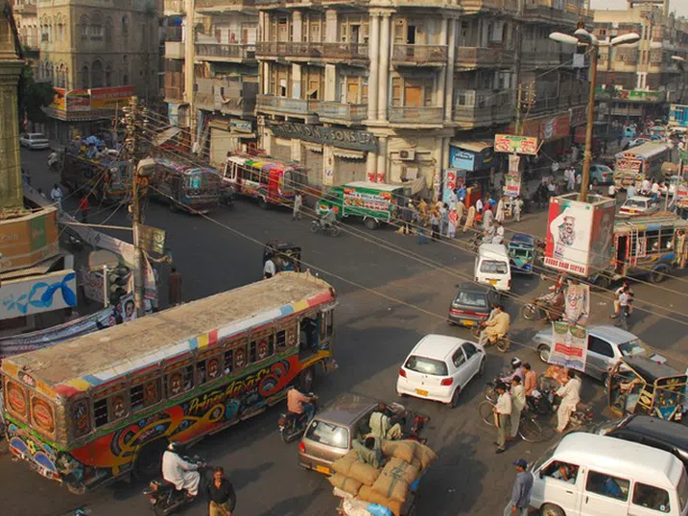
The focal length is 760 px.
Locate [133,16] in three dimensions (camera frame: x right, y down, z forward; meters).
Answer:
(-18.50, -21.26, 67.71)

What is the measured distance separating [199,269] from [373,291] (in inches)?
275

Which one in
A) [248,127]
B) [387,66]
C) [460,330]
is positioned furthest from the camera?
[248,127]

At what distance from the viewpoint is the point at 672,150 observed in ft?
213

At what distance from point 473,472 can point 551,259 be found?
9.99 meters

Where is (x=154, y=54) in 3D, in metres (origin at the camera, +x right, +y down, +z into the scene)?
(-17.61, -18.91, 71.25)

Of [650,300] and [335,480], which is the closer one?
[335,480]

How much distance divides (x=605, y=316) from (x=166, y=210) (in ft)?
78.2

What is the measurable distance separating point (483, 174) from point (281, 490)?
33607 millimetres

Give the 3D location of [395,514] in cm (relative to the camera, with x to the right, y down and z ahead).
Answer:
(82, 407, 1209)

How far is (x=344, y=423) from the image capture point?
48.3 feet

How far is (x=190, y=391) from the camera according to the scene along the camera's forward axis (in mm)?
15493

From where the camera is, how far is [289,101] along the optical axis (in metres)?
46.3

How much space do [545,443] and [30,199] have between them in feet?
55.8

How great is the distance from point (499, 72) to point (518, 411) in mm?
34967

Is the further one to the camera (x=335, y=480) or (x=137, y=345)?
(x=137, y=345)

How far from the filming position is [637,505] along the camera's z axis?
12.5 meters

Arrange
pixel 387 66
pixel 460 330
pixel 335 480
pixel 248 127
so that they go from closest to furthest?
1. pixel 335 480
2. pixel 460 330
3. pixel 387 66
4. pixel 248 127

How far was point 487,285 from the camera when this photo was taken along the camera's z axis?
27088mm

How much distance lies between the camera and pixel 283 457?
15.9 meters

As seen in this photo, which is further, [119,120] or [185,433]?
[119,120]

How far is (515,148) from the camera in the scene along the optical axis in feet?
137

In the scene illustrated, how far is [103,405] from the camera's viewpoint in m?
13.8
